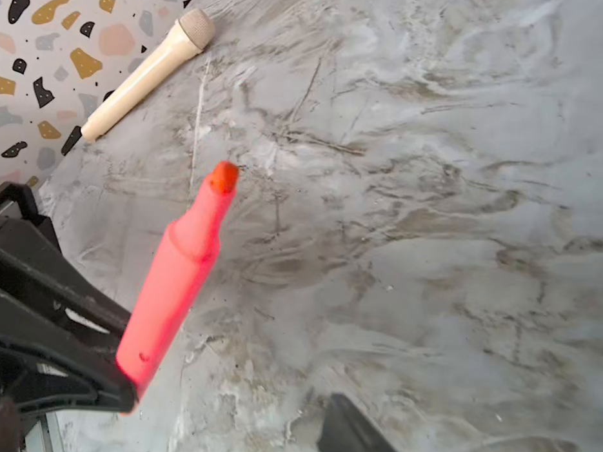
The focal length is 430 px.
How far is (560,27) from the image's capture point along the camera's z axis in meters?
0.324

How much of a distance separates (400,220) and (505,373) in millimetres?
94

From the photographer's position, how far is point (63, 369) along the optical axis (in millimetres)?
140

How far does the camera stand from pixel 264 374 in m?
0.301

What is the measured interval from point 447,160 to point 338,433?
0.809 ft

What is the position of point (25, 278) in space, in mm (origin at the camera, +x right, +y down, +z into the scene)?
(-108, 21, 152)

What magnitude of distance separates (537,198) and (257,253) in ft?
0.570

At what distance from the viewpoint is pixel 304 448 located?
0.890 feet

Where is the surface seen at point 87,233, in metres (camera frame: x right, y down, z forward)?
(-0.252, 0.011, 0.474)

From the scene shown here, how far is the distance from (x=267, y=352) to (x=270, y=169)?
14.5 centimetres

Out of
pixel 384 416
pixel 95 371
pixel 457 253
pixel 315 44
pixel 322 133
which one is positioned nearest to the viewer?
pixel 95 371

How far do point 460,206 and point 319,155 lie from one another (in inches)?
4.31

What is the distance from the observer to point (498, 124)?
312mm

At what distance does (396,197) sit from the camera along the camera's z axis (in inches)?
12.54

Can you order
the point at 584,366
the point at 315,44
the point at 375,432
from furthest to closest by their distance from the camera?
1. the point at 315,44
2. the point at 584,366
3. the point at 375,432

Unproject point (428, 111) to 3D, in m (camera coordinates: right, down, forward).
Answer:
(0.084, -0.077, 0.338)

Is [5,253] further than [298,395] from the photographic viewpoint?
No

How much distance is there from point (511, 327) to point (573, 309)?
0.026m

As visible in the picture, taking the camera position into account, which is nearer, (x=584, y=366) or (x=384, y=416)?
(x=584, y=366)

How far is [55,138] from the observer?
0.639 m

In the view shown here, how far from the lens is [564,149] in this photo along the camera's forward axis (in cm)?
28.9

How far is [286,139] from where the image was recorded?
1.279 feet

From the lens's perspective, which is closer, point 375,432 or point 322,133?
point 375,432
